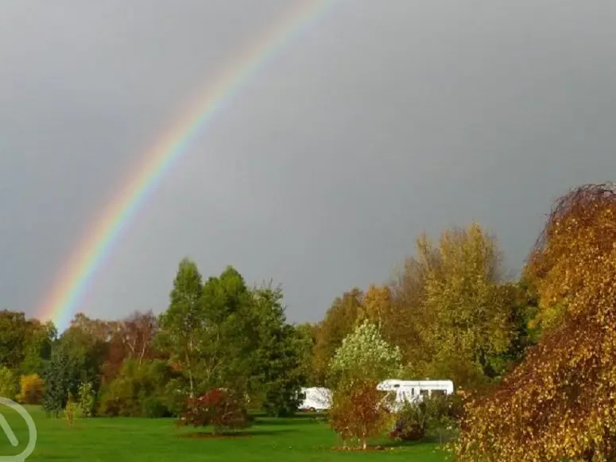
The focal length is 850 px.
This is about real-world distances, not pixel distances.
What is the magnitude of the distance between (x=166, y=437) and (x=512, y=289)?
27225 millimetres

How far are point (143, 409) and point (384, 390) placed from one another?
31.4 metres

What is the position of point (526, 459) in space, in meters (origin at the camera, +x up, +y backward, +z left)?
(-2.17, -8.06, -2.08)

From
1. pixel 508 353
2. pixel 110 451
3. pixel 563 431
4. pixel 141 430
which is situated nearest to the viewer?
pixel 563 431

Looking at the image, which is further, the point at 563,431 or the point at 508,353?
the point at 508,353

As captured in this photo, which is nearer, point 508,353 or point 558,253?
point 558,253

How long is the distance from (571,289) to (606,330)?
751 mm

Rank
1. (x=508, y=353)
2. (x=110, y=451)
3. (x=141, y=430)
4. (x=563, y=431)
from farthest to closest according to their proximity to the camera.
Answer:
(x=508, y=353) > (x=141, y=430) > (x=110, y=451) > (x=563, y=431)

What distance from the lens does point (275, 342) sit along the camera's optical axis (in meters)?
63.0

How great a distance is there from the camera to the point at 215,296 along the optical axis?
5476cm

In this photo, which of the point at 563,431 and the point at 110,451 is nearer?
the point at 563,431

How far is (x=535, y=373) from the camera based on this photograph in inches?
329

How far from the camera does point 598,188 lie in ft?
29.4

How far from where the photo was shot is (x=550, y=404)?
8.27m

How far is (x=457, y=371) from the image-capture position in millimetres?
43405

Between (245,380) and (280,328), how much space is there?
1209 centimetres

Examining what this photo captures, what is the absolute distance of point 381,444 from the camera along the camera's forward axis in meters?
35.3

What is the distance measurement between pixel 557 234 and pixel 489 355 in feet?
160

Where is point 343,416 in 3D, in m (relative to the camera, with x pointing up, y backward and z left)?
(-6.99, -32.22, -1.36)

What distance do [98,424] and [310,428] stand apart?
13.0m

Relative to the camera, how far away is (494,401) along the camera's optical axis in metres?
8.80

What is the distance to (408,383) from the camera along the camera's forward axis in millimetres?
45992

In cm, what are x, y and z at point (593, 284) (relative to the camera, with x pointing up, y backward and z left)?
(-52, -815, -276)
